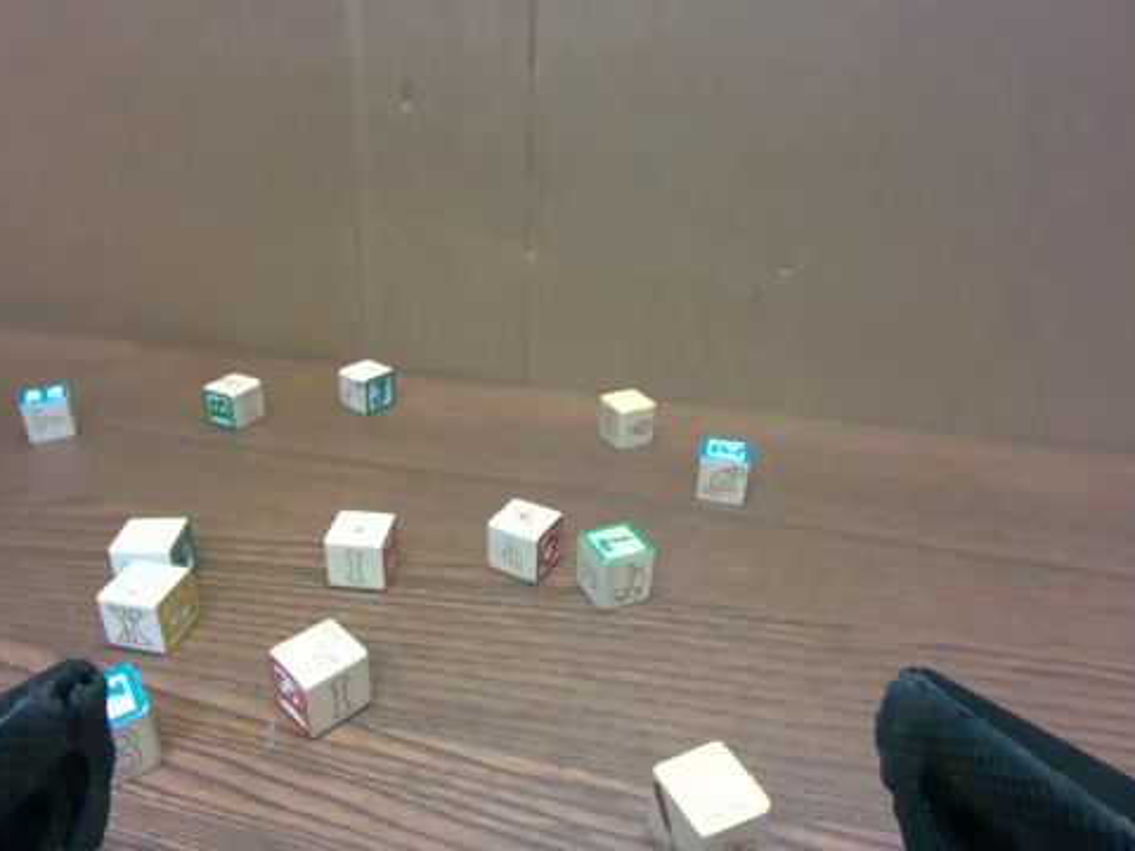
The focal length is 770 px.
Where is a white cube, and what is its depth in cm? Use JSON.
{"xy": [322, 684], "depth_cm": 30.8}
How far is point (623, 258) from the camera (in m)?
0.578
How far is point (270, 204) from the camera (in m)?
0.643
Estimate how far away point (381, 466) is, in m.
0.523
